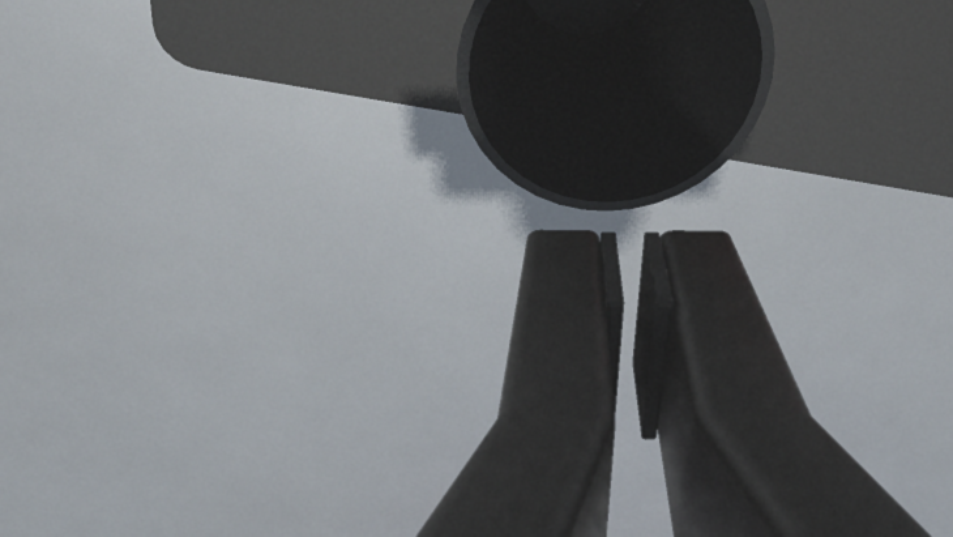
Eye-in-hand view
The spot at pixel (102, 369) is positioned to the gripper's left.
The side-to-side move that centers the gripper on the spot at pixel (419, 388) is 3.1 inches left.
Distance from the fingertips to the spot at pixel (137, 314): 12.7 inches.
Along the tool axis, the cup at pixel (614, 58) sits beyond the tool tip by 6.6 inches.
